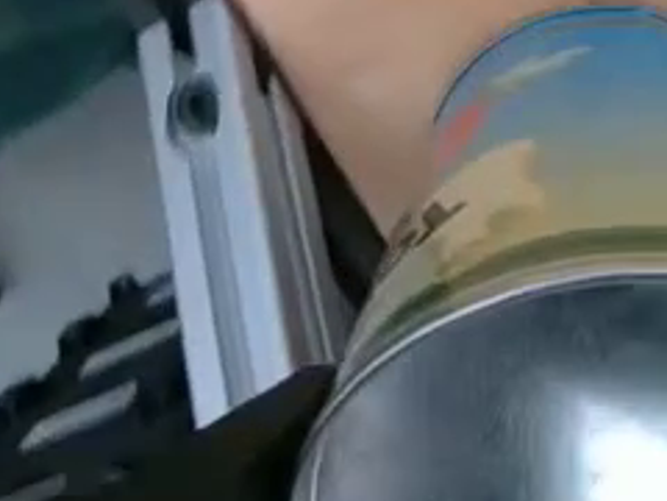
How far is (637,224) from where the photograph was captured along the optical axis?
7.5cm

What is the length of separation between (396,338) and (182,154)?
0.090 metres

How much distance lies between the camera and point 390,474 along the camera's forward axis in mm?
82

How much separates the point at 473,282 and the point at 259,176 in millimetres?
88

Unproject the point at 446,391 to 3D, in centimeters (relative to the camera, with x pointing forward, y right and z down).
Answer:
(7.8, 1.0, 1.2)

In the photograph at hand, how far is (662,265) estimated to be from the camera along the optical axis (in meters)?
0.068

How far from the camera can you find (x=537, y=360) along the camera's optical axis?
0.248 feet

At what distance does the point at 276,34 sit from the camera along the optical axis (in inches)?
6.53

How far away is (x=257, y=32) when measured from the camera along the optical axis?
0.547ft

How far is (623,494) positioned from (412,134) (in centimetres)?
10.1

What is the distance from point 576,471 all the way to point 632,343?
0.044ft

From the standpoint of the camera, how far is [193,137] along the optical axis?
0.526 feet

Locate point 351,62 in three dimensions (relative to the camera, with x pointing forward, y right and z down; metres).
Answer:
(0.164, 0.004, -0.033)

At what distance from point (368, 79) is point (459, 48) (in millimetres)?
18

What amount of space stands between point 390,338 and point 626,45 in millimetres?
74

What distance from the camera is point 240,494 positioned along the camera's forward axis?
8.0 cm

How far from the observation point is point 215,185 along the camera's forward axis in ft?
0.515

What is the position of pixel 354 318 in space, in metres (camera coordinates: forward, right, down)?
(0.172, 0.005, 0.013)
